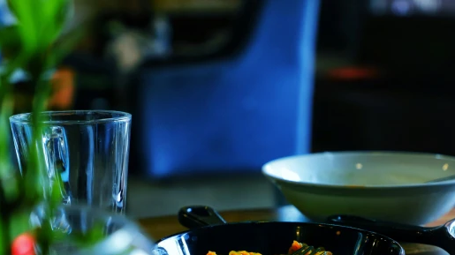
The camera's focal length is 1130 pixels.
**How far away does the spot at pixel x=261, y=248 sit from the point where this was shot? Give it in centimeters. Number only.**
89.3

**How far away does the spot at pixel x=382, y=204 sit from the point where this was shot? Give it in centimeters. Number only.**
100.9

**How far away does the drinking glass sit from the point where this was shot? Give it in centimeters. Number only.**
91.5

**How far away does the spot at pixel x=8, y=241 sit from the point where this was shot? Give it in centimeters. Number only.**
57.8

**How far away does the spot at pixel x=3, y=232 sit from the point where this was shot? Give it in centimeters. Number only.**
57.8

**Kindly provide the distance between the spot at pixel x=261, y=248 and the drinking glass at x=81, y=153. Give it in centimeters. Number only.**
16.6

